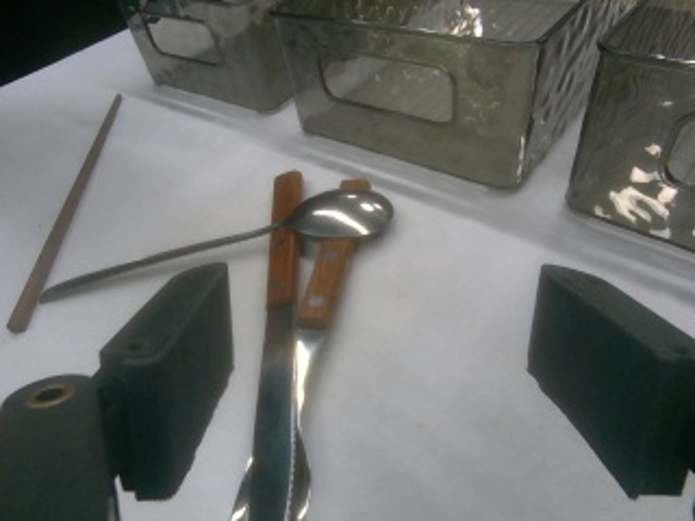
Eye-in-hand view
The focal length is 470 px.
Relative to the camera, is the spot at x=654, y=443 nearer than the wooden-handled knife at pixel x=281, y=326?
Yes
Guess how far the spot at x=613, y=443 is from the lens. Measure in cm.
7.7 cm
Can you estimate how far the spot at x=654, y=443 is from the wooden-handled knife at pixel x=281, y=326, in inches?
5.6 in
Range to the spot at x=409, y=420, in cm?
16.8 cm
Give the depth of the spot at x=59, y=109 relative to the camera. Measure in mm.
398 mm
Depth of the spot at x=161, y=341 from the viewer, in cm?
6.8 cm
